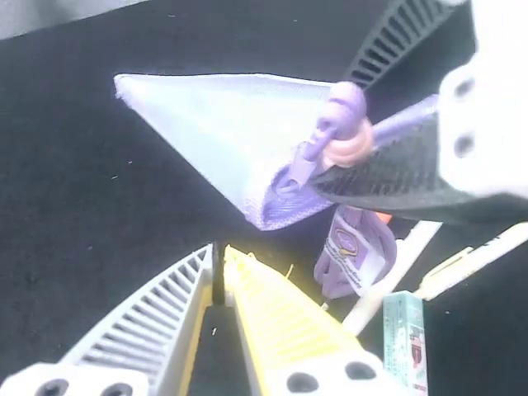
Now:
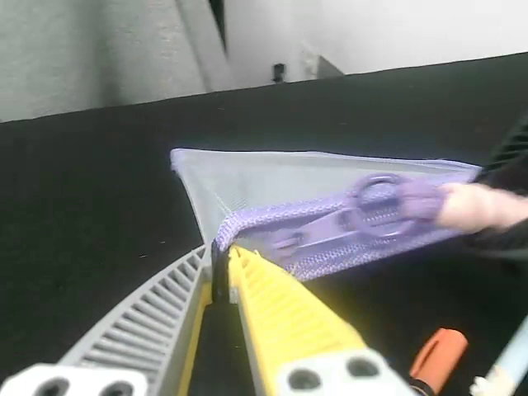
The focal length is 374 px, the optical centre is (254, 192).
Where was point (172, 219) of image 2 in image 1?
[139, 145]
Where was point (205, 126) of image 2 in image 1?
[155, 44]
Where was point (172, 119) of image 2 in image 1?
[120, 40]
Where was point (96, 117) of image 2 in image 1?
[43, 49]
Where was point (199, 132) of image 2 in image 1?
[150, 52]
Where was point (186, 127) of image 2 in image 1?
[136, 48]
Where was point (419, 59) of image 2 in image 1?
out of view
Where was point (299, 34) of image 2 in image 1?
out of view
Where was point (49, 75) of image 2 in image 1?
out of view
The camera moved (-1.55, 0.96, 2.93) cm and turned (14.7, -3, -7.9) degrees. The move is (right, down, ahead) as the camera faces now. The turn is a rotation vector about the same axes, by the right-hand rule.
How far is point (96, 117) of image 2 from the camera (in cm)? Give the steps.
In image 1: (43, 49)
Lens distortion: small
Without the rotation = (43, 49) rotated by (-14.7, 3, 7.9) degrees = (94, 130)
Disparity in y = 130 − 117 = 13 px
Pixels from centre = 130 − 192 = -62 px
Depth = (focal length × move down − pixels from centre × move ahead) / disparity = (374 × 0.96 − (-62) × 2.93) / 13 = (359.04 − (-181.66)) / 13 = 540.7 / 13 = 41.6 cm
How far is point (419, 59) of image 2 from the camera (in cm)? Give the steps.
In image 1: out of view, so can't triangulate
Depth ≈ 95.0 cm
